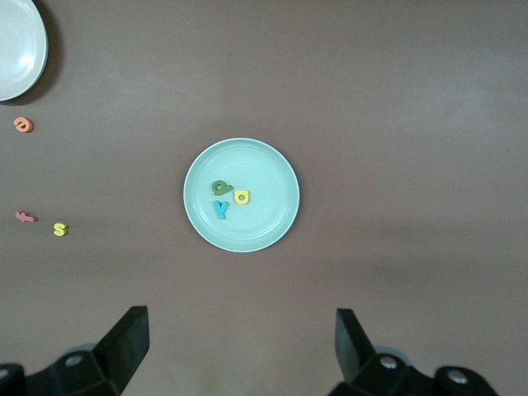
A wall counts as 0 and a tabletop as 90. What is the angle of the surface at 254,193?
89°.
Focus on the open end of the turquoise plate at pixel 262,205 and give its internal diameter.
0.189 m.
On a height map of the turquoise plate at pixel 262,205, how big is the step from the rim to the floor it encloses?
0.019 m.
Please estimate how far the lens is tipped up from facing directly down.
10°.
